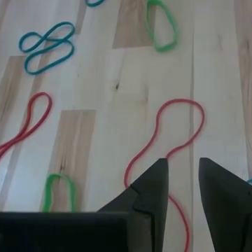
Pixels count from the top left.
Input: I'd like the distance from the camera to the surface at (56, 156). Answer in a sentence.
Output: It's 0.226 meters away.
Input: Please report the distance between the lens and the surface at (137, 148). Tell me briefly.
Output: About 0.204 meters from the camera.
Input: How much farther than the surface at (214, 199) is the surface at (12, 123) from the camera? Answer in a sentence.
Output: My estimate is 0.178 meters.
